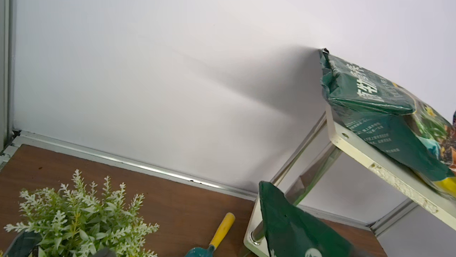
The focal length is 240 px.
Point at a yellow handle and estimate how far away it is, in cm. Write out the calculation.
Position in the image: (230, 218)
Opposite edges: (213, 246), (232, 213)
Span in pixels = √((232 - 213)² + (246 - 213)²) = 38 px
True span ≈ 8.1 cm
Distance = focal length · true span / span in pixels = 240 · 8.1 / 38 = 51.2 cm
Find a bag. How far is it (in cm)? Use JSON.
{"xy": [393, 121], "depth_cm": 33.5}
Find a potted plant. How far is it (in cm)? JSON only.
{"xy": [76, 221], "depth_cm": 24.6}
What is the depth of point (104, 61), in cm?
46.1
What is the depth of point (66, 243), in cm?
24.7
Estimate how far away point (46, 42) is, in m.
0.431
